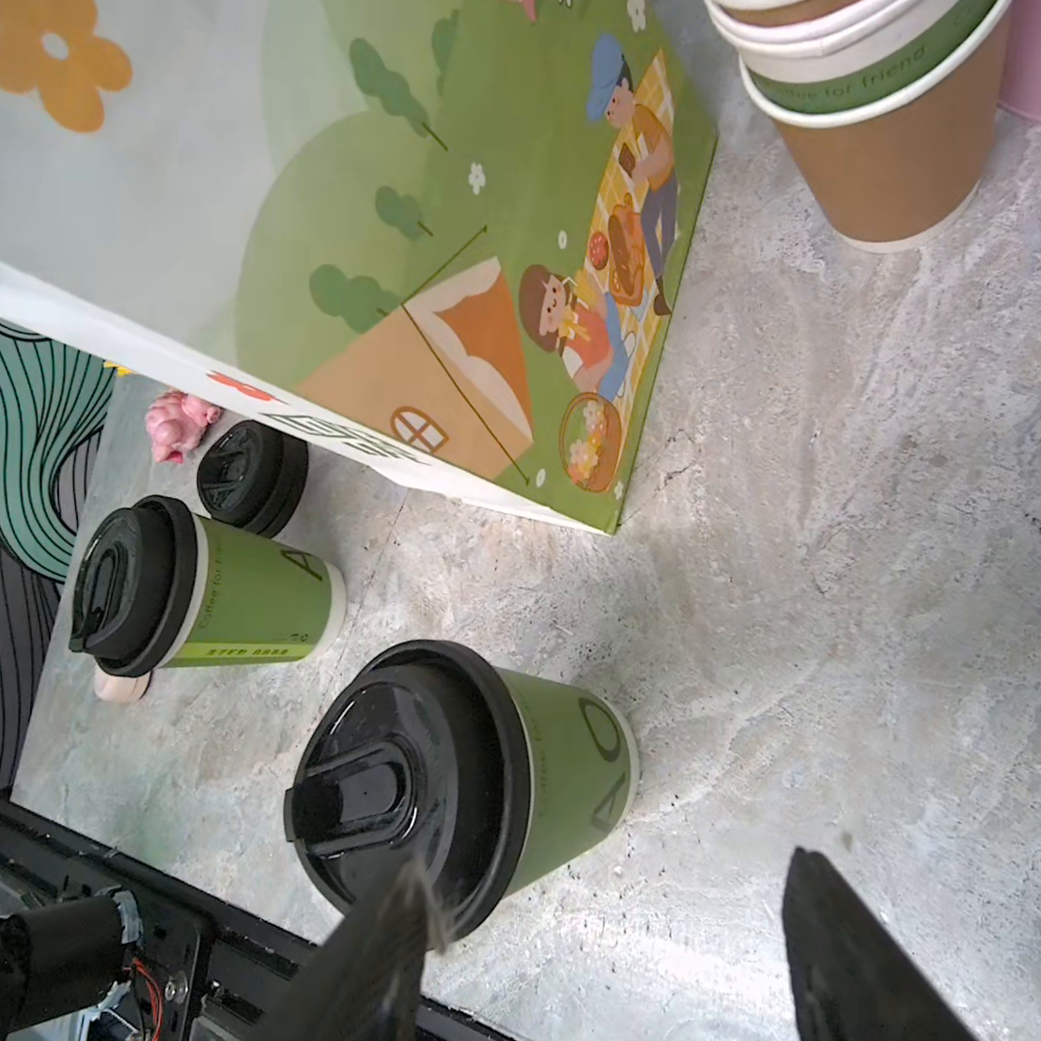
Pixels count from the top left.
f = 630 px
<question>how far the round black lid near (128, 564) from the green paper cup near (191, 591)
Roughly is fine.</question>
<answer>0.03 meters</answer>
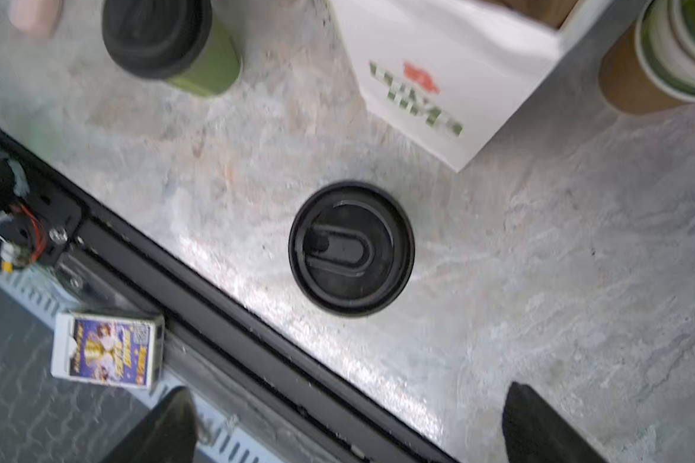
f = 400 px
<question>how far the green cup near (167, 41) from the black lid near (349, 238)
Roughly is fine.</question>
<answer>0.19 meters</answer>
